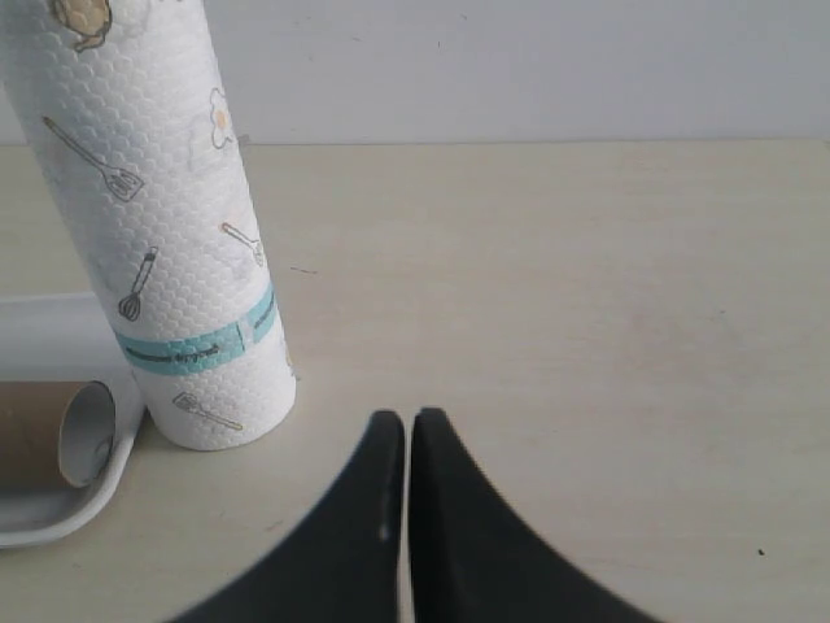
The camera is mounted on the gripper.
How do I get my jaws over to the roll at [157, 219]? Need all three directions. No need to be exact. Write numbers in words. one hundred two millimetres to the left / five millimetres up / one hundred fifty-five millimetres forward
